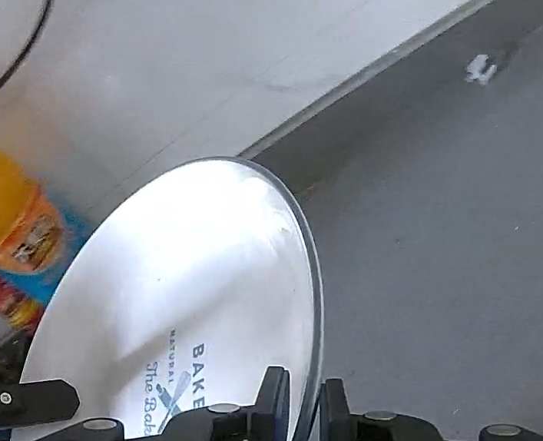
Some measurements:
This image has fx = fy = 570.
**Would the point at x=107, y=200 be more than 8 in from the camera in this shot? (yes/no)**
yes

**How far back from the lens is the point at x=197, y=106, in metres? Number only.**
0.438

